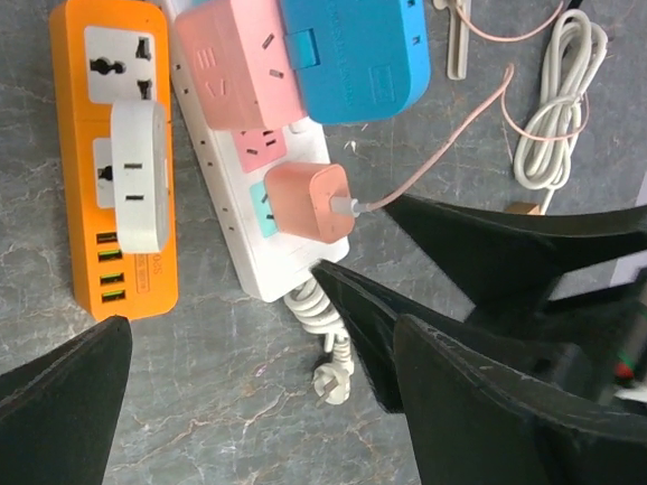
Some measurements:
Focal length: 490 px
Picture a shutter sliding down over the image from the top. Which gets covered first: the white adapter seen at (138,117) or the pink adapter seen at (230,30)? The pink adapter.
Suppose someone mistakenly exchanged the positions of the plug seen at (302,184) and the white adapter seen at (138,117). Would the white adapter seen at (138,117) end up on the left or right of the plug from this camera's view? Right.
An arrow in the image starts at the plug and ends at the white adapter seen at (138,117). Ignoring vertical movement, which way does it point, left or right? Left.
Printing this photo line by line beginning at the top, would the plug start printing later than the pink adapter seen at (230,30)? Yes.
